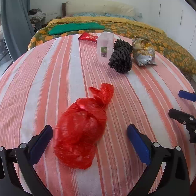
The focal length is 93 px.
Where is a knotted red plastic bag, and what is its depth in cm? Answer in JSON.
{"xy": [81, 132], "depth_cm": 7.9}
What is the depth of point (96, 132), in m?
0.086
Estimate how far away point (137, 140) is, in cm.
7.9
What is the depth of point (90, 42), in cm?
28.8
